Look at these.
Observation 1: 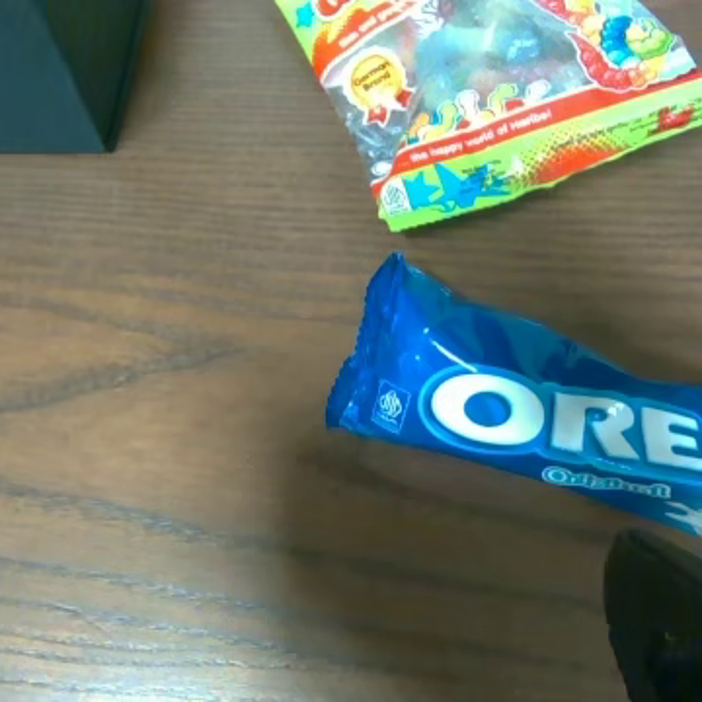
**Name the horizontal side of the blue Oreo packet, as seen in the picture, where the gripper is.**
left

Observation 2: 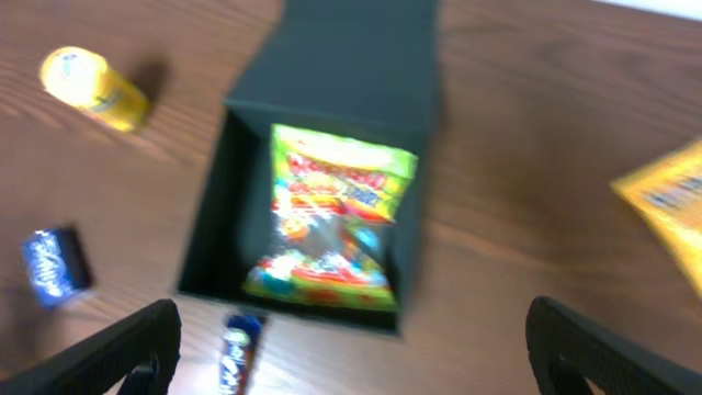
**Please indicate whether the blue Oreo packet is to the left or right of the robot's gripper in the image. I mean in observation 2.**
left

